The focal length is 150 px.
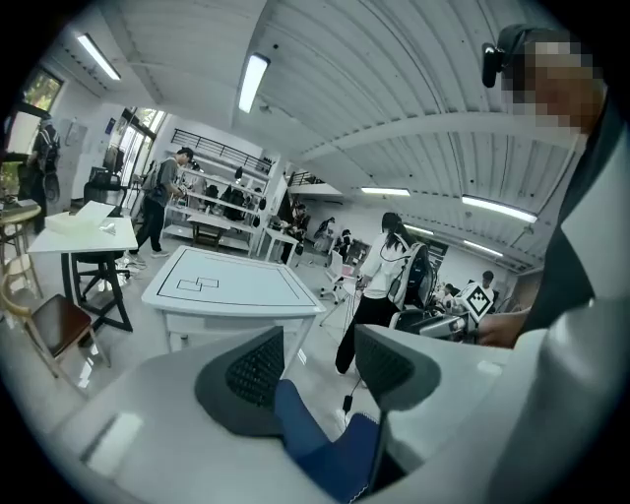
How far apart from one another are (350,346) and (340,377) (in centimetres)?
37.3

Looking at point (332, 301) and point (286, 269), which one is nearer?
point (286, 269)

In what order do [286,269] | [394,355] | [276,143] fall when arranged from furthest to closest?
[276,143]
[286,269]
[394,355]

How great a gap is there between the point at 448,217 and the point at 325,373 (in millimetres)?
4493

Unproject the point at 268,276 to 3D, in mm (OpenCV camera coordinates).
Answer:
(-306, 139, 902)

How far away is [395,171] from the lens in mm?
2588

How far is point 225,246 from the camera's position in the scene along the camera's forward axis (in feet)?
10.107

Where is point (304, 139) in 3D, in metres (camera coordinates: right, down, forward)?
(-0.259, -2.430, 2.679)

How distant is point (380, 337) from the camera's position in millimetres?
82

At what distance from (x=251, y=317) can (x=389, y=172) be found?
11.223 ft

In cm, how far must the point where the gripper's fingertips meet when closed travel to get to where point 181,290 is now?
63.0

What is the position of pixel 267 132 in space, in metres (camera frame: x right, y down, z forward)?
(-1.133, -2.783, 2.743)

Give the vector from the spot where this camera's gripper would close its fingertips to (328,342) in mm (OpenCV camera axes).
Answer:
(124, 976, 1477)

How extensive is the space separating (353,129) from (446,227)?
4.019 m

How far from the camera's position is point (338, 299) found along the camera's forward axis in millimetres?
2647

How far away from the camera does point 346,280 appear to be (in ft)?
8.677

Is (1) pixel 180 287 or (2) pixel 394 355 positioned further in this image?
(1) pixel 180 287

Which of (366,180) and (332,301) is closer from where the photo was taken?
(332,301)

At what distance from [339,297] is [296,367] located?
5.741ft

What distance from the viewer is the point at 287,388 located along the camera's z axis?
56.3 cm

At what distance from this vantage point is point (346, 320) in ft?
7.179

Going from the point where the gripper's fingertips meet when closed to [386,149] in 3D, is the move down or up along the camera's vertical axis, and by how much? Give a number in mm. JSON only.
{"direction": "up", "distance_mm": 1807}

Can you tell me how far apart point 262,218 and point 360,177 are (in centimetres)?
267.6

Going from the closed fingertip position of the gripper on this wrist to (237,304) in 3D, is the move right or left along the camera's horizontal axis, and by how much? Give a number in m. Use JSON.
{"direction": "left", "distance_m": 0.326}

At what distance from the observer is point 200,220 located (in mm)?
2061

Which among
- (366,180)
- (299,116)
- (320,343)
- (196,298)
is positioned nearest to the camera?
(196,298)

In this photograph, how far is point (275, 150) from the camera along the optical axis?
123.81 inches
